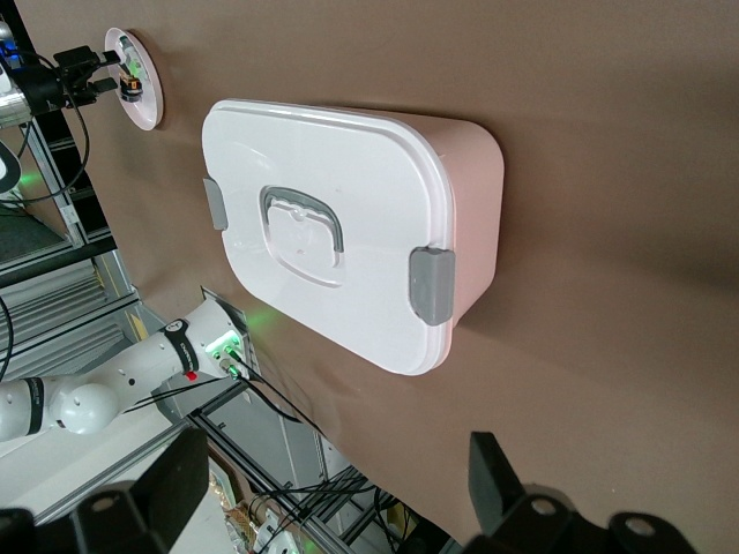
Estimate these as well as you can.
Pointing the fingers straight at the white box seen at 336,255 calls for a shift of 2.0 cm left and 5.2 cm up.
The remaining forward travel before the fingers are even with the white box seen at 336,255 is 26.5 cm.
